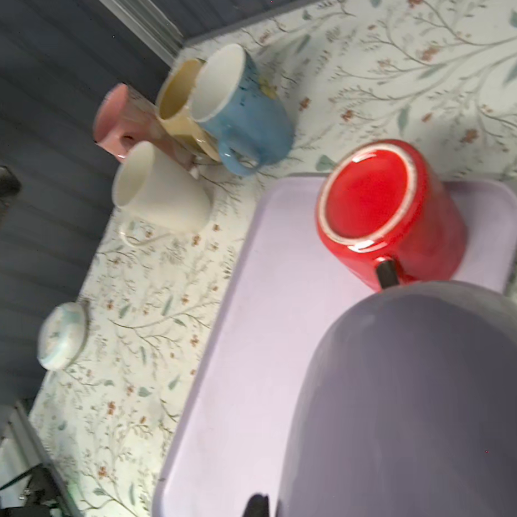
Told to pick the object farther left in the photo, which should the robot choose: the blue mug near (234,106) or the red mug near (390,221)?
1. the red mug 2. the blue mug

2

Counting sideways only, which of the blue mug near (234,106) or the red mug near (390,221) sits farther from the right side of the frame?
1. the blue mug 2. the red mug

1

